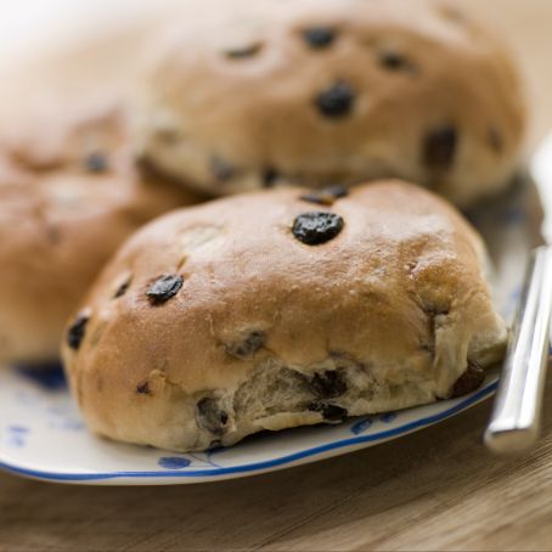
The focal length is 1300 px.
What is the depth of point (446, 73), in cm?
34.8
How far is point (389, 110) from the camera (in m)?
0.338
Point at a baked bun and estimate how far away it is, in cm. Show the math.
Position in the image: (282, 316)
Opposite edges: (63, 356), (483, 276)
Apparent span = √((483 - 63)² + (356 - 276)²) = 428 px
Physical span ≈ 9.0 cm
Distance from the camera = focal length · physical span / apparent span = 1300 · 9.0 / 428 = 27.3 cm
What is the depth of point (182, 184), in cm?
36.9
